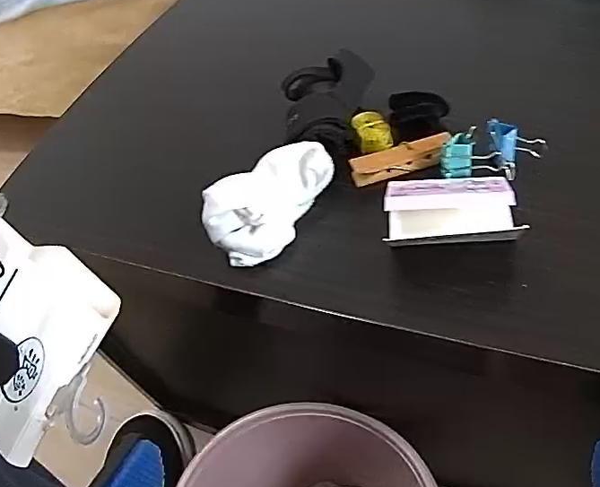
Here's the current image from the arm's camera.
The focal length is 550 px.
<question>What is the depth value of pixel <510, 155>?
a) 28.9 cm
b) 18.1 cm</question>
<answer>a</answer>
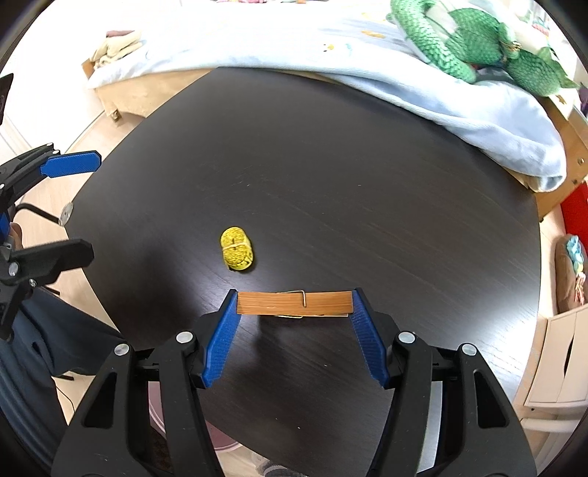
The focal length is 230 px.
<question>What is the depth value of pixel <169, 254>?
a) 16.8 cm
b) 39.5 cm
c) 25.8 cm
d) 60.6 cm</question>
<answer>a</answer>
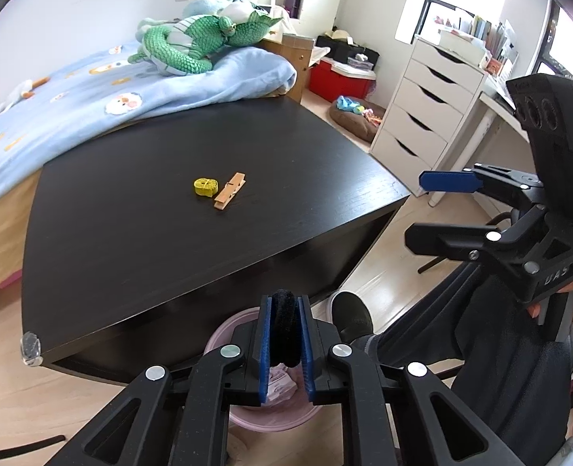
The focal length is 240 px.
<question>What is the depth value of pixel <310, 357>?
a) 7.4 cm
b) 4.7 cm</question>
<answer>a</answer>
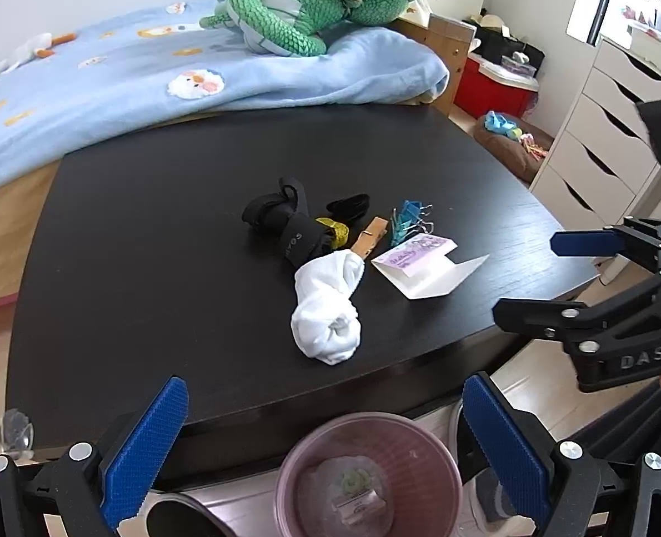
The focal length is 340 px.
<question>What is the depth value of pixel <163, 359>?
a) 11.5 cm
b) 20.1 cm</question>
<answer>b</answer>
